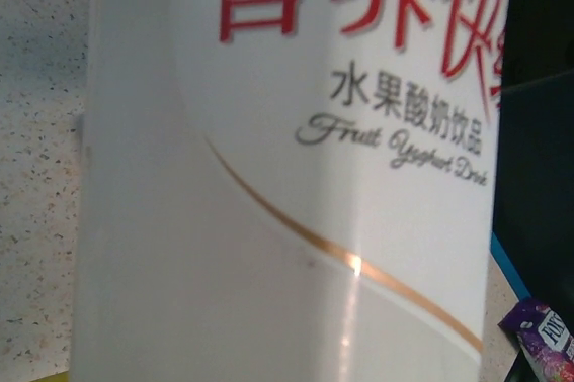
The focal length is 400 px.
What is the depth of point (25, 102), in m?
0.239
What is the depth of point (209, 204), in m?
0.042
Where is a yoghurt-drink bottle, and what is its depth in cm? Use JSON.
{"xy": [280, 252], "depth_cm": 4.0}
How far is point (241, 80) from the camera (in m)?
0.042
